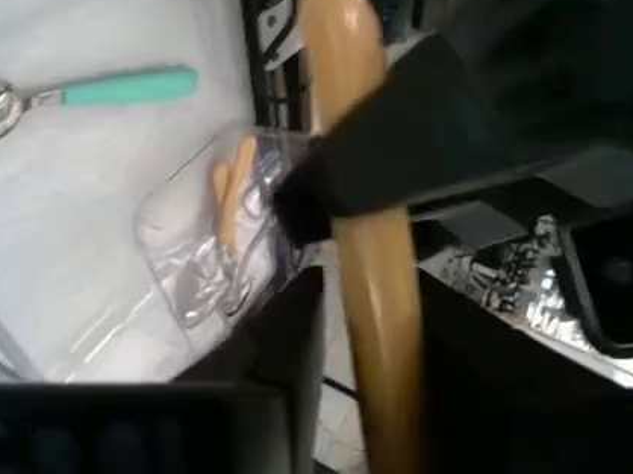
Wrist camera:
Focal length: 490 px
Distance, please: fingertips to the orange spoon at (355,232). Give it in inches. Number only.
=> 0.8
